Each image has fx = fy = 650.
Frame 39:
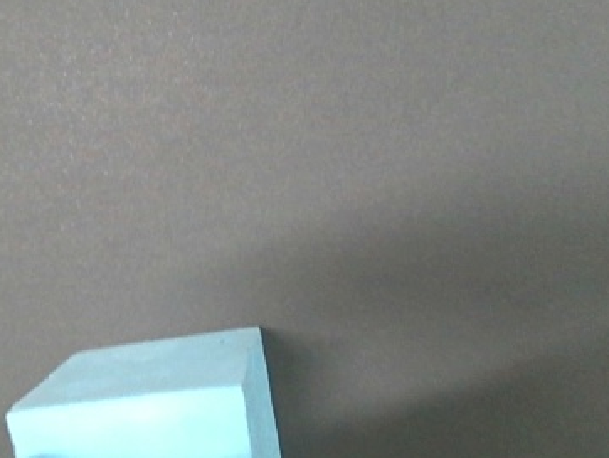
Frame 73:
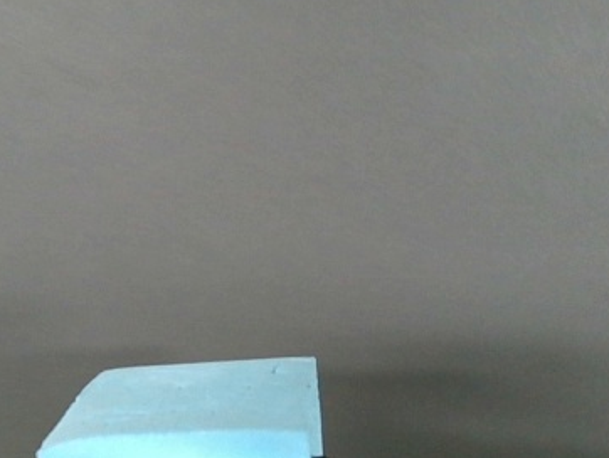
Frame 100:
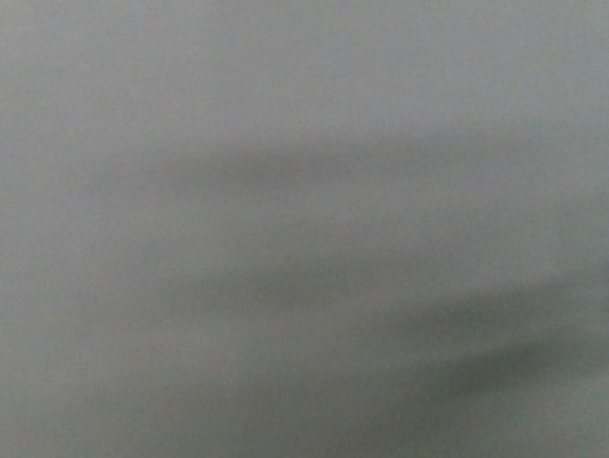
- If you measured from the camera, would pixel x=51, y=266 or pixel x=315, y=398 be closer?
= pixel x=51, y=266
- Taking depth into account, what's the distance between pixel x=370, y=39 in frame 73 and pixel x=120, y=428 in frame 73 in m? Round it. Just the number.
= 0.22
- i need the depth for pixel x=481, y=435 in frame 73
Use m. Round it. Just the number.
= 0.32
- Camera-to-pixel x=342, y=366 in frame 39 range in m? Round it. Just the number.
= 0.21
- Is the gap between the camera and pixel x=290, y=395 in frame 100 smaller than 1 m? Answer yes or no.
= Yes.
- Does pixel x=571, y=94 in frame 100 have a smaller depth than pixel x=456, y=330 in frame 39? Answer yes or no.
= No.
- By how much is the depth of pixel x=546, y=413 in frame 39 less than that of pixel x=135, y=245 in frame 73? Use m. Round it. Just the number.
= 0.09
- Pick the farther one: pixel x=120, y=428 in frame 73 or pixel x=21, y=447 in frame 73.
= pixel x=21, y=447 in frame 73
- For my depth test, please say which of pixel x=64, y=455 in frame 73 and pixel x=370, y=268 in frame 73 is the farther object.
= pixel x=370, y=268 in frame 73
